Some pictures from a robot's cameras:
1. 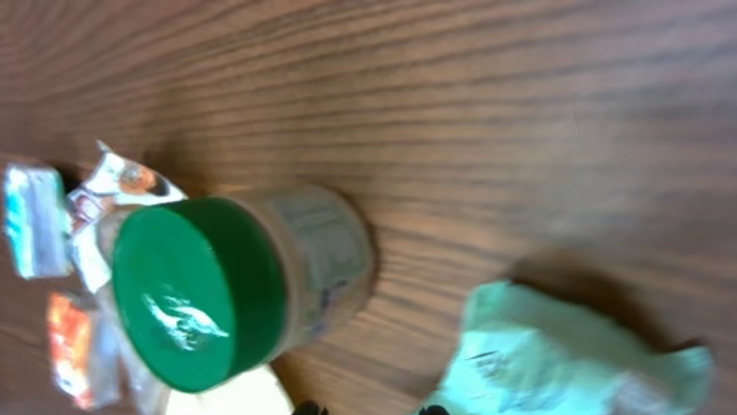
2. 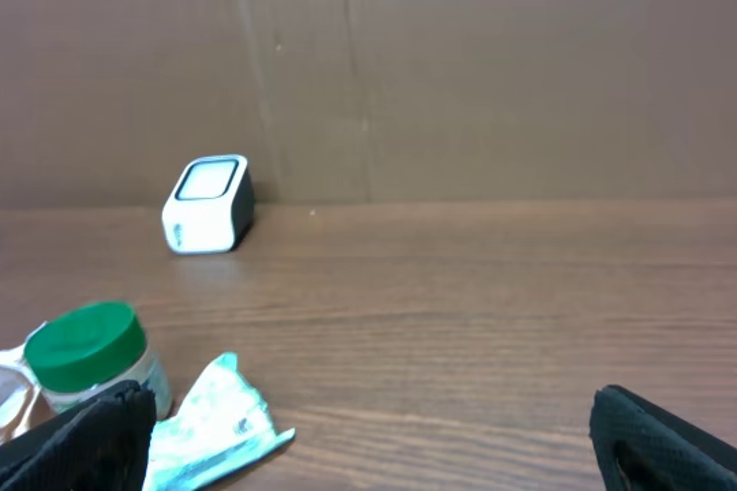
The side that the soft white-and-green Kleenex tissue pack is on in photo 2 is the left.
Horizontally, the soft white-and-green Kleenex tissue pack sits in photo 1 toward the right.
